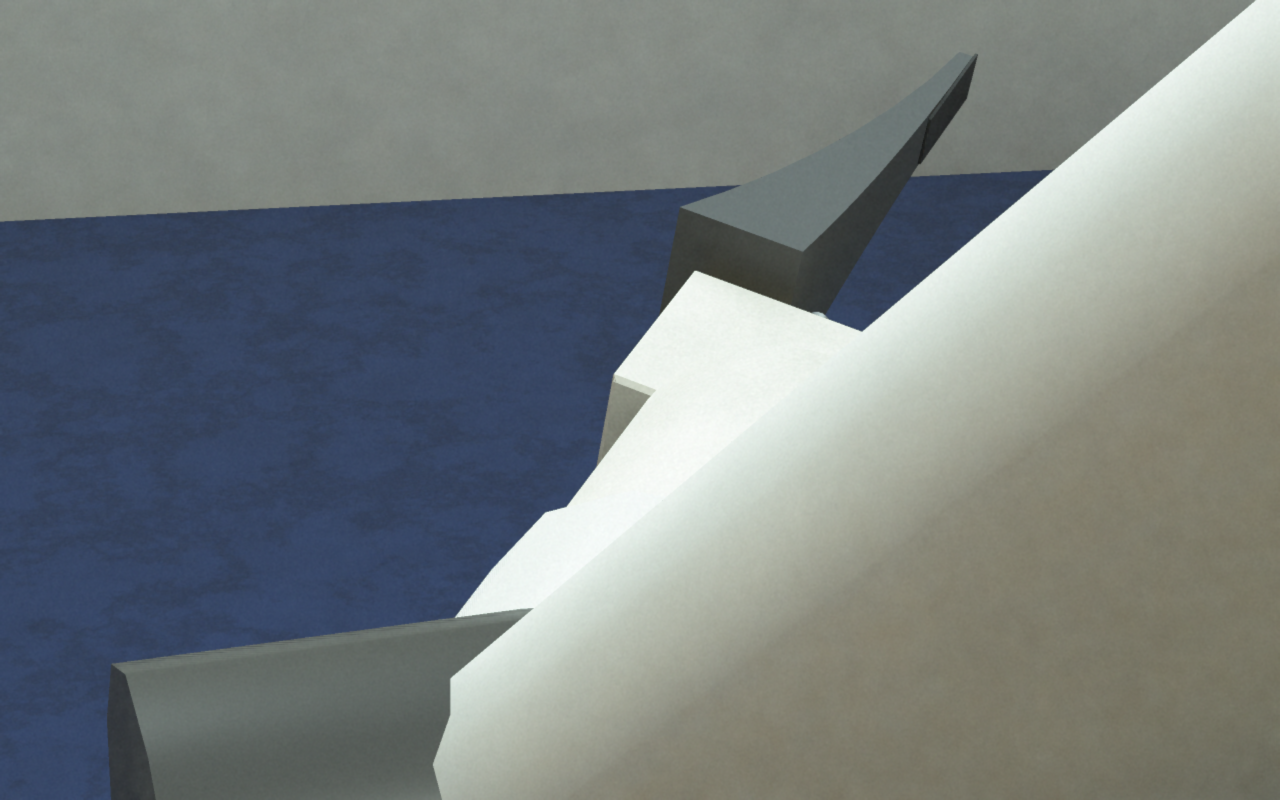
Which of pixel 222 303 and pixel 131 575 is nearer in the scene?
pixel 131 575

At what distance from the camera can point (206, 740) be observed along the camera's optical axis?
441 millimetres

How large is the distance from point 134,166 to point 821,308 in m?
2.710

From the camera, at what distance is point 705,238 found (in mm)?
623

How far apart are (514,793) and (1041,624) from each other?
0.313 feet

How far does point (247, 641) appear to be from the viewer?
2476 millimetres

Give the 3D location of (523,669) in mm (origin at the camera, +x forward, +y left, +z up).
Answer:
(432, 16, -38)

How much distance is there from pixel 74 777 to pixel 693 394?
5.927 ft

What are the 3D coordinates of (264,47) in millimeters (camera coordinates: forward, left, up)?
(3259, 396, 372)

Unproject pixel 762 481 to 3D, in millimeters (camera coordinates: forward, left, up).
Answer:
(395, -16, -10)

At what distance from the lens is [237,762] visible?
17.24 inches

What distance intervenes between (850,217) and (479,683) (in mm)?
230

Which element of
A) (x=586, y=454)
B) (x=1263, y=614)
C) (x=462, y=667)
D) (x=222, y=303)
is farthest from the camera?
(x=222, y=303)

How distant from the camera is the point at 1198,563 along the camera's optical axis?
346 mm

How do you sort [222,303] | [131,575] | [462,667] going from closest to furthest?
[462,667] < [131,575] < [222,303]

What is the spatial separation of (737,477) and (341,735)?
7.8 centimetres

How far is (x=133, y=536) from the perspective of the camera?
2.640m

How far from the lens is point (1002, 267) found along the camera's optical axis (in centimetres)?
36.9

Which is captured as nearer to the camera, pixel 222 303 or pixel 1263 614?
pixel 1263 614

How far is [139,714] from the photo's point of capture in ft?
1.467

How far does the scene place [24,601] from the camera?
2534 millimetres

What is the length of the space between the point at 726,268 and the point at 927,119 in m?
0.090

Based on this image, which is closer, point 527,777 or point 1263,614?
point 1263,614
